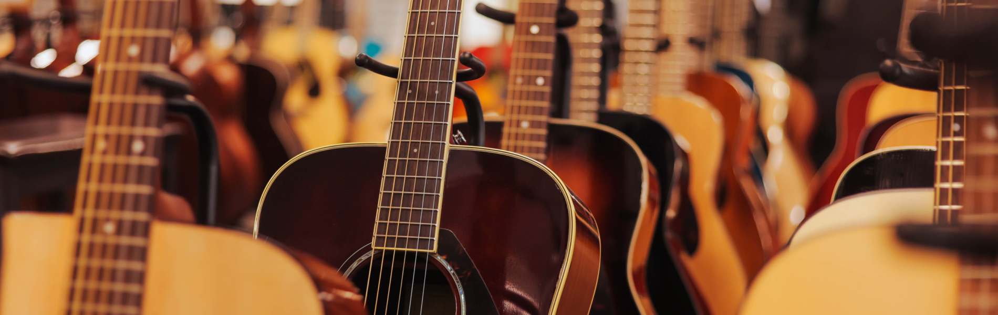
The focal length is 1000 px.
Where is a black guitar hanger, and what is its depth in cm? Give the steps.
Pixel: (458, 90)
Edges: (359, 54), (481, 106)
Apparent size = sqrt((481 - 359)^2 + (106 - 54)^2) = 133 px
Actual size ≈ 13.0 cm
Distance from the camera = focal length * actual size / apparent size = 1000 * 13.0 / 133 = 97.7 cm
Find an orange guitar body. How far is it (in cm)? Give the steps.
Pixel: (733, 174)
Edges: (717, 74), (757, 271)
Apparent size = sqrt((757 - 717)^2 + (271 - 74)^2) = 201 px
Actual size ≈ 33.9 cm
Distance from the camera = focal length * actual size / apparent size = 1000 * 33.9 / 201 = 168.7 cm
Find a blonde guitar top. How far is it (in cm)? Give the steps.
Pixel: (780, 148)
Edges: (765, 61), (788, 238)
Apparent size = sqrt((788 - 765)^2 + (238 - 61)^2) = 178 px
Actual size ≈ 37.0 cm
Distance from the camera = focal length * actual size / apparent size = 1000 * 37.0 / 178 = 207.9 cm
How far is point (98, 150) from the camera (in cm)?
76.0
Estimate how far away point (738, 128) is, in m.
1.790
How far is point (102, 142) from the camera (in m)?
0.761
